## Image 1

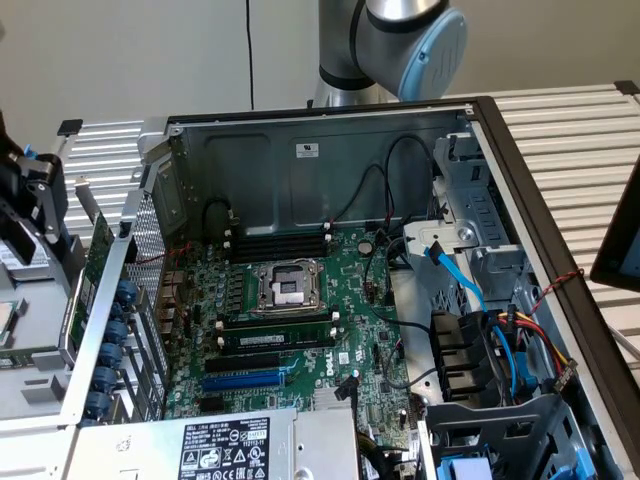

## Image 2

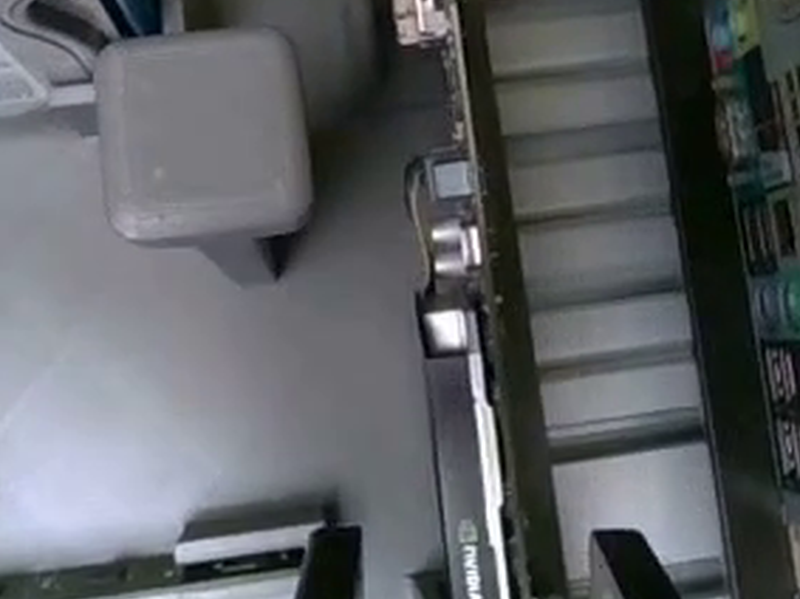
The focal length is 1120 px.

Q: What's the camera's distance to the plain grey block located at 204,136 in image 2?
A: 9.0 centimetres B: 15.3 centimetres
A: B: 15.3 centimetres
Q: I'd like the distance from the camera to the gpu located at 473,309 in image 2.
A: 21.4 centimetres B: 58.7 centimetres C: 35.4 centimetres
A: A: 21.4 centimetres
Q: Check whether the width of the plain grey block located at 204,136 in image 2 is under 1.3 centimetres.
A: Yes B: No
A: B: No
